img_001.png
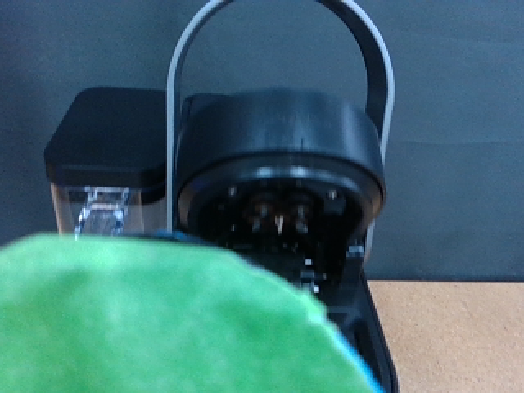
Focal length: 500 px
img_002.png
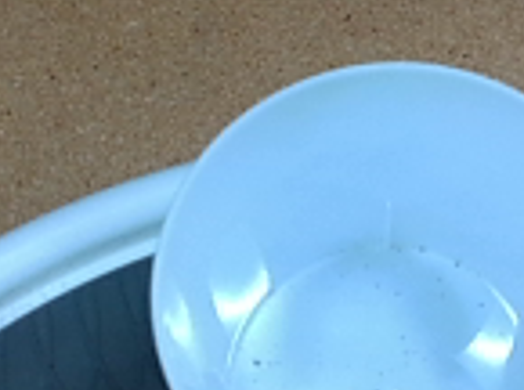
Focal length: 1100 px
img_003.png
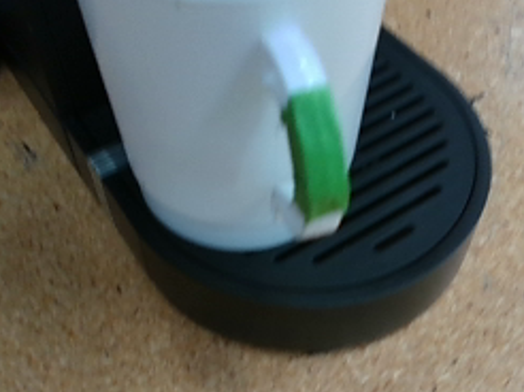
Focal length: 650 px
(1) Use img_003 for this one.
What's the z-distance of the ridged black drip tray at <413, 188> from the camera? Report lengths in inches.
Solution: 7.7 inches
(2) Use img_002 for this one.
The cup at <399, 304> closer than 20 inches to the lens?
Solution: yes
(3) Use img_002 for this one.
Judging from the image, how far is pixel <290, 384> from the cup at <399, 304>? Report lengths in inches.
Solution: 1.1 inches
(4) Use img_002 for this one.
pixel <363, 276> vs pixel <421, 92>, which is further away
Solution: pixel <363, 276>
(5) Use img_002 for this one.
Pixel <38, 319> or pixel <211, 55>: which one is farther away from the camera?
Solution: pixel <211, 55>
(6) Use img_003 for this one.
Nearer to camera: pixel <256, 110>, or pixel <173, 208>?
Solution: pixel <256, 110>
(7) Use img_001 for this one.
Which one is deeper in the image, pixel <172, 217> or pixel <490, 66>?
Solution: pixel <490, 66>
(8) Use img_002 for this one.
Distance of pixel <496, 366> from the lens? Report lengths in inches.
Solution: 8.8 inches
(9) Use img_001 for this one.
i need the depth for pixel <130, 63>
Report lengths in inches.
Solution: 21.2 inches
